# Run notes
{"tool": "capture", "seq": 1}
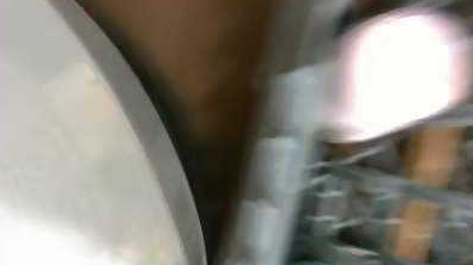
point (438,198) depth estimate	12in
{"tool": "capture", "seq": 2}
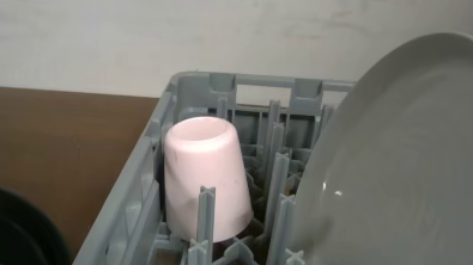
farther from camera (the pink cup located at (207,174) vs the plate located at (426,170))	the pink cup
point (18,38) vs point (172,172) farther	point (18,38)
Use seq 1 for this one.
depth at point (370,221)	12in
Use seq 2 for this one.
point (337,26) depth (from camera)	23in
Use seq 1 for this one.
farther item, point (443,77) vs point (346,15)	point (346,15)
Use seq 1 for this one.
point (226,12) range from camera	12in
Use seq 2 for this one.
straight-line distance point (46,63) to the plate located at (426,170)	23in
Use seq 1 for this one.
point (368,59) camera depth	8in
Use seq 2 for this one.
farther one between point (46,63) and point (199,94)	point (46,63)
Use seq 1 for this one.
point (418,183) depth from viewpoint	12in
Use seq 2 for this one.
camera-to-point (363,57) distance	24in
